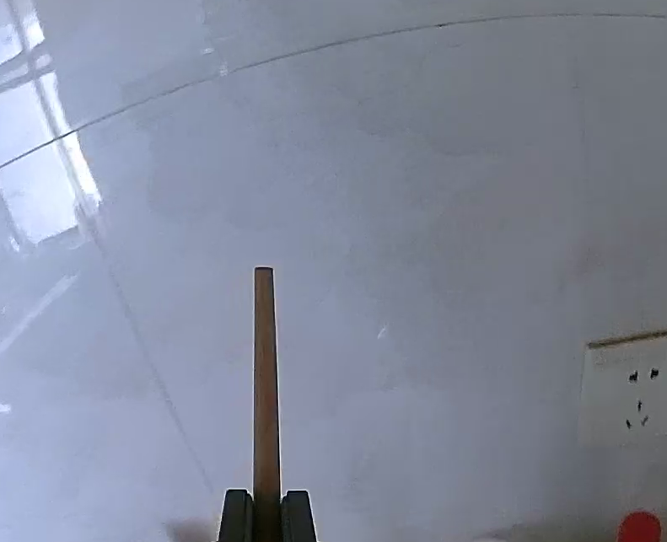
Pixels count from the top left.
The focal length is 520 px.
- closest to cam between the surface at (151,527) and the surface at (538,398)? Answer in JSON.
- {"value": "surface at (538,398)"}
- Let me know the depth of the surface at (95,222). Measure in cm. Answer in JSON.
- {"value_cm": 27.4}
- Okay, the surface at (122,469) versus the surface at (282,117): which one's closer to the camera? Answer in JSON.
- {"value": "surface at (282,117)"}
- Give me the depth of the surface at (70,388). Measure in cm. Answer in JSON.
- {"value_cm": 31.9}
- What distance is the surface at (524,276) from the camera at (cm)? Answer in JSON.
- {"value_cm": 28.1}
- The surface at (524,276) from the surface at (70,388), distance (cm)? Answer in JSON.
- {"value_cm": 30.2}
